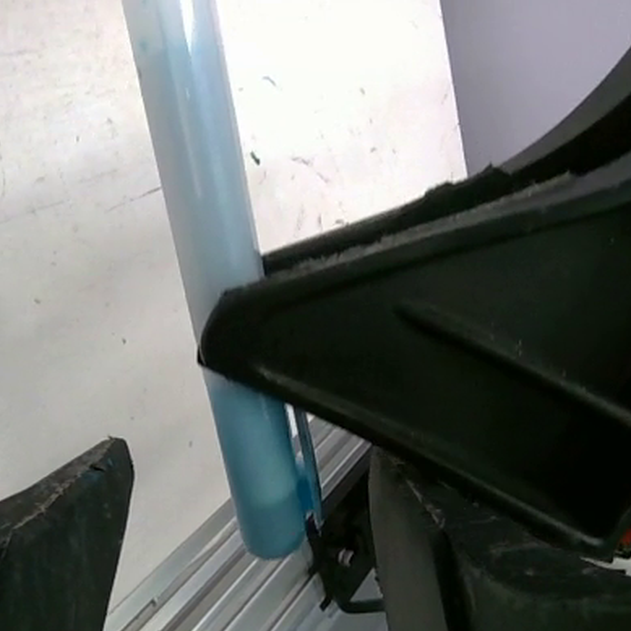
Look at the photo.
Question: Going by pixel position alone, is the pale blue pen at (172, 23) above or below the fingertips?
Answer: above

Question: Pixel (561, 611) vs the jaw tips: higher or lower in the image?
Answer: lower

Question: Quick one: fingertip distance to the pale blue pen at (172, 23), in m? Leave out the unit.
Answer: 0.090

